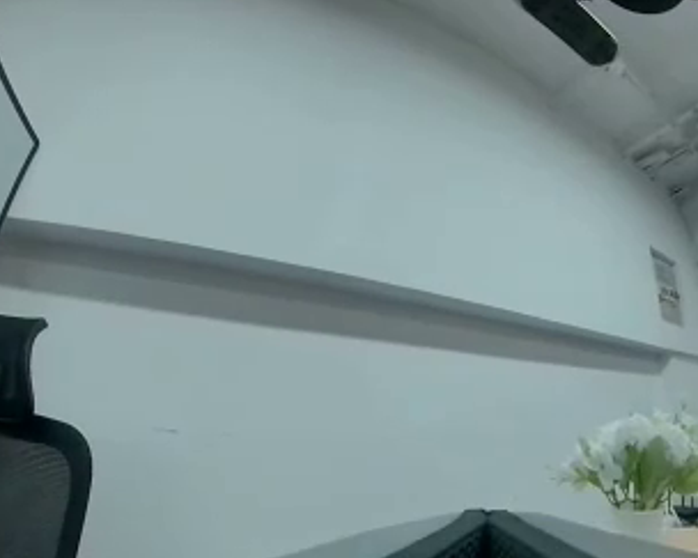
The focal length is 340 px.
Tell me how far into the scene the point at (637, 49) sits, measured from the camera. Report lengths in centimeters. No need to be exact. 154 centimeters.
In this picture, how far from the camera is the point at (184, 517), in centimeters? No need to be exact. 88 centimeters.
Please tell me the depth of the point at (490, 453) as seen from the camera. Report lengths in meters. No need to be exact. 1.14 meters.
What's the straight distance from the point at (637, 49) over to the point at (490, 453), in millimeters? 2564 millimeters.
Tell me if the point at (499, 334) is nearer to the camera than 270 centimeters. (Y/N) Y.
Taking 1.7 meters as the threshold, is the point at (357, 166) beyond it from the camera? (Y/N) N.
